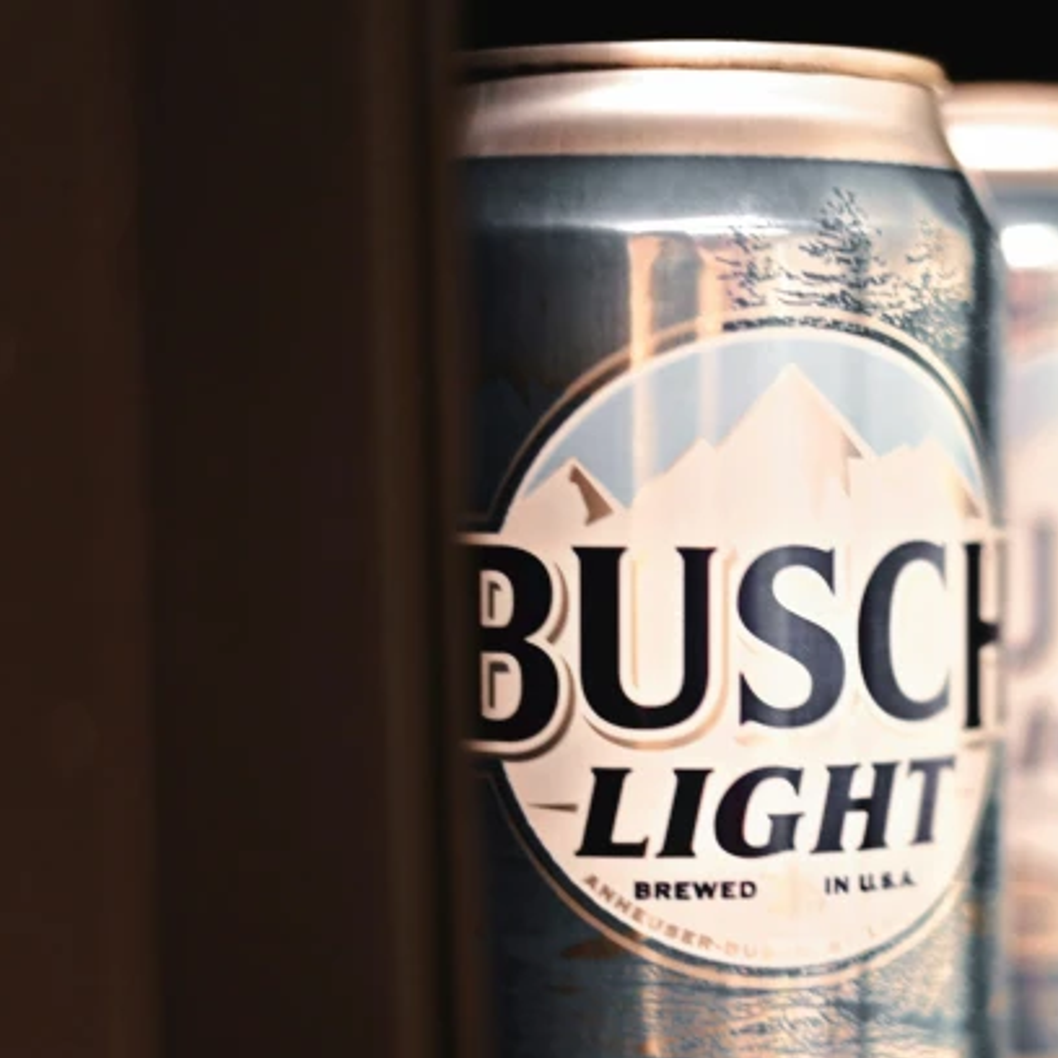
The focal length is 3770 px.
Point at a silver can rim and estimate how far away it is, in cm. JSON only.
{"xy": [706, 60], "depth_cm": 36.9}
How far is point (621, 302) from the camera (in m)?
0.36
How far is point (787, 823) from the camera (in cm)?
36.8
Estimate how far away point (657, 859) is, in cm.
36.5
